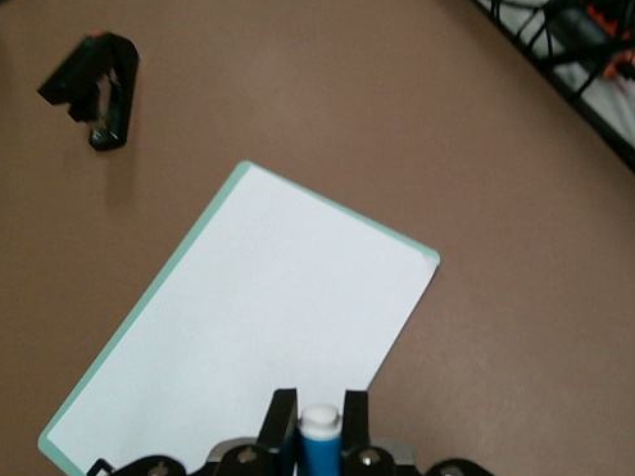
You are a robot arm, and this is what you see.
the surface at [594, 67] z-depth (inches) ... 17
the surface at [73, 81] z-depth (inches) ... 19
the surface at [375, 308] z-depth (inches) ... 16
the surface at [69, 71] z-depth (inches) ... 19
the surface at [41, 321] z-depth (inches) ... 19
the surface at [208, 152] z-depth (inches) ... 20
